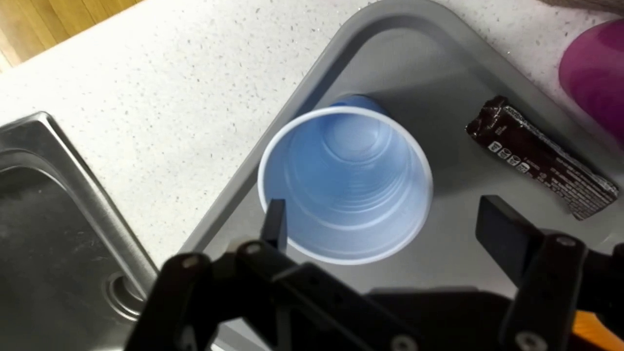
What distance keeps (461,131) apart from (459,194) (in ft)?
0.187

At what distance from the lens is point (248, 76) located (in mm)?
294

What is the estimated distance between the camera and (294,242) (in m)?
0.211

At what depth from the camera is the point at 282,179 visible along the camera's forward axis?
220 mm

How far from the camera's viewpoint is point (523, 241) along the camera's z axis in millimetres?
124

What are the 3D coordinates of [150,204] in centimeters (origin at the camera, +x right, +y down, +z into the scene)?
(-17.0, 3.4, 36.8)

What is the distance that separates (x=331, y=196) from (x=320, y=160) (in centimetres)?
3.9

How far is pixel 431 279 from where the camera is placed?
1.144 ft

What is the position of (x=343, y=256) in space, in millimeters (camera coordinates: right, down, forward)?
(16, 49, 206)

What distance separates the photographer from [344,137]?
29.6cm

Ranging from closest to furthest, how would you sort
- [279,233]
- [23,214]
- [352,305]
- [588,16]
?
[352,305], [279,233], [588,16], [23,214]

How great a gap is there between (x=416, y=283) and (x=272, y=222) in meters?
0.262

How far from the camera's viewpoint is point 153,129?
1.084ft

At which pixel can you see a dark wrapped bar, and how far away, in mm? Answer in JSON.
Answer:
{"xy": [540, 159], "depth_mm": 258}

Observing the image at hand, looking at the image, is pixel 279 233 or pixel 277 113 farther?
pixel 277 113

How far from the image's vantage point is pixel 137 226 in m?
0.384

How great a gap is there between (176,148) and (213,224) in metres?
0.081

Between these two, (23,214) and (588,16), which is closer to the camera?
(588,16)
